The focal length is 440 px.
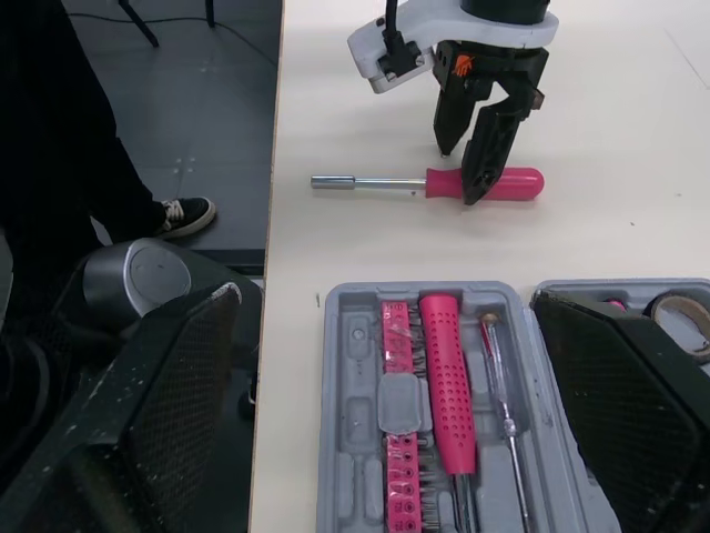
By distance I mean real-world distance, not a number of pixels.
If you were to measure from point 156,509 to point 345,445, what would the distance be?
187mm

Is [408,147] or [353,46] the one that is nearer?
[353,46]

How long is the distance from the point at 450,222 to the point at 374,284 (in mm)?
88

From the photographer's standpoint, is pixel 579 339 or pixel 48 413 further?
pixel 48 413

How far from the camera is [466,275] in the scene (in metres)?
0.295

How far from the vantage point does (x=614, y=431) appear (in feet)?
0.235

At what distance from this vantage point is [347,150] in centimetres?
35.5

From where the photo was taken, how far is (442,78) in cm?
28.3

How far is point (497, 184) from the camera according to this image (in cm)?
31.2

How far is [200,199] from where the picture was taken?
46.45 inches

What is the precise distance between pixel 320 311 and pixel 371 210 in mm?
89

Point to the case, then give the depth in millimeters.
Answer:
(332, 422), 227 millimeters

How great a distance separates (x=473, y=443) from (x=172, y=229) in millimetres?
1087

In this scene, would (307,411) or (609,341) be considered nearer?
(609,341)

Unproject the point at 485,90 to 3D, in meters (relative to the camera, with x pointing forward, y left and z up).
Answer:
(0.258, -0.078, 0.108)

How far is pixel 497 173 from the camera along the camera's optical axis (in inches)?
11.37

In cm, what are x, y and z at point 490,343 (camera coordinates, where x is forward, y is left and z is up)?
(25.3, -7.9, -4.3)

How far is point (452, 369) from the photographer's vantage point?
24.1 centimetres
